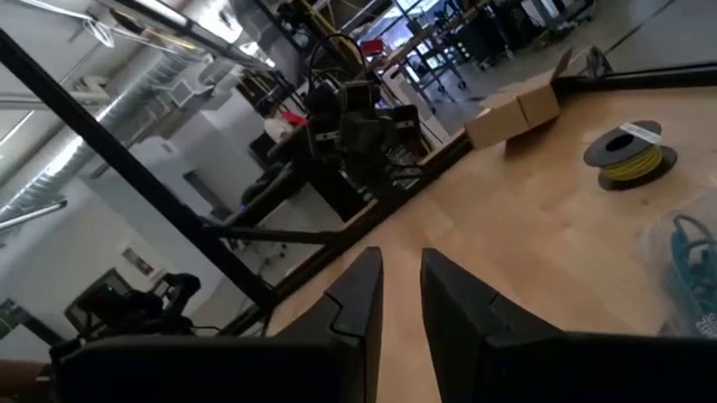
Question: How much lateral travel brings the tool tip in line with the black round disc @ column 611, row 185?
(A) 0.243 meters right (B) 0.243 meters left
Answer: A

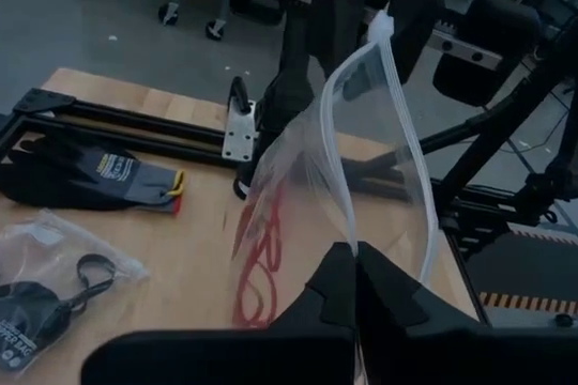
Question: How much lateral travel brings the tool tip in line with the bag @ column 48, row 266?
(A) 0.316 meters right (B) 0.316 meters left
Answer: B

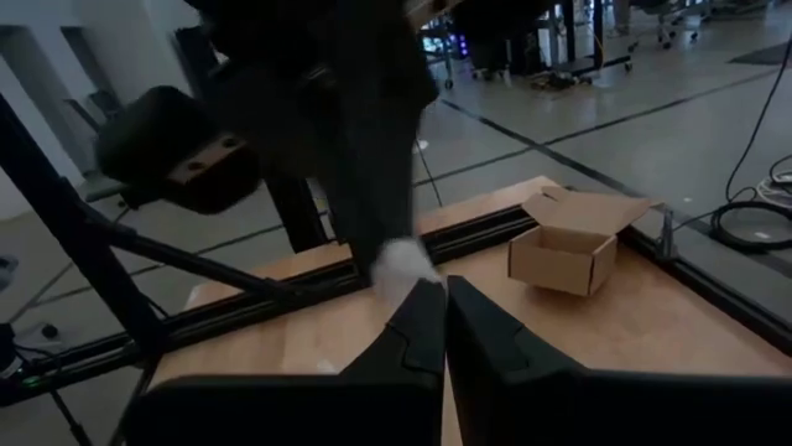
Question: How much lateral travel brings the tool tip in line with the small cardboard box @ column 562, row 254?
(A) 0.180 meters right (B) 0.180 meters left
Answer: A

